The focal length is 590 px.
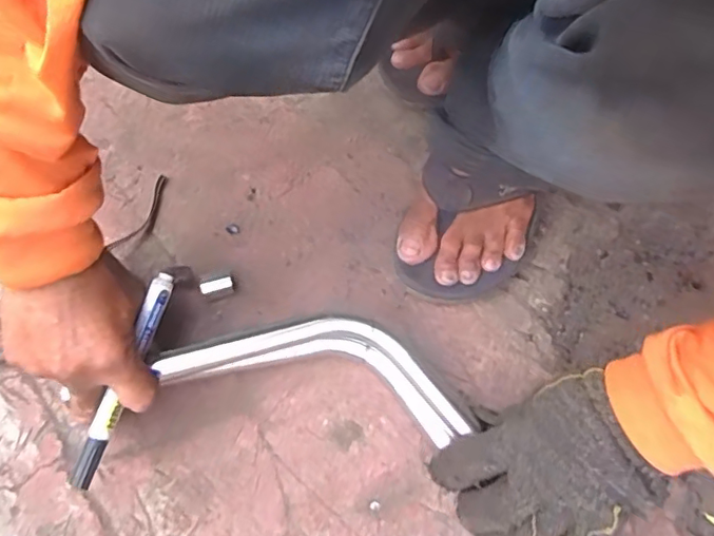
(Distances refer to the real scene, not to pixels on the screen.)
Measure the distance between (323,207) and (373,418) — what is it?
7.11 inches

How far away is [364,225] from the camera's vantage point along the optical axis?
0.528m

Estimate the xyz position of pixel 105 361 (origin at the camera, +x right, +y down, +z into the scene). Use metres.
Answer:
(-0.158, 0.056, 0.380)

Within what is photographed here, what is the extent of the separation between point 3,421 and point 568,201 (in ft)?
1.616

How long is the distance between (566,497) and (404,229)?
22.1 cm

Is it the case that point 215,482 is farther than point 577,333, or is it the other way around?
point 577,333

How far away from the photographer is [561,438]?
1.269 ft

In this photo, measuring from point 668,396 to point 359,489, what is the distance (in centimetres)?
22.3

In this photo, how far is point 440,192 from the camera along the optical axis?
0.485 meters

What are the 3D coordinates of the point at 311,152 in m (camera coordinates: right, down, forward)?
(-0.044, -0.113, 0.555)

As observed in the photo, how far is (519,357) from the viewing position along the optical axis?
1.638ft

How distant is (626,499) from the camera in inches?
15.32

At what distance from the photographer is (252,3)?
25.1 centimetres

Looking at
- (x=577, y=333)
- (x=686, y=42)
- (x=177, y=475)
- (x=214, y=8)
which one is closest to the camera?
(x=686, y=42)

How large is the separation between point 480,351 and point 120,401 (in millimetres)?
274

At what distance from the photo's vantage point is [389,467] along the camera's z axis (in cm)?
46.8

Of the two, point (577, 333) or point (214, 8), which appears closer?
point (214, 8)

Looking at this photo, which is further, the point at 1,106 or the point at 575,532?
the point at 575,532

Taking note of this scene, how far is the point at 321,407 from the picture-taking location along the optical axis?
1.565 feet

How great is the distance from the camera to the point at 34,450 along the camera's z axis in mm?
448

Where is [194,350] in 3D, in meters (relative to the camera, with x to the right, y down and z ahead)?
(-0.119, 0.057, 0.442)

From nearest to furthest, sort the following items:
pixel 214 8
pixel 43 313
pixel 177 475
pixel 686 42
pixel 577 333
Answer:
pixel 686 42 → pixel 214 8 → pixel 43 313 → pixel 177 475 → pixel 577 333
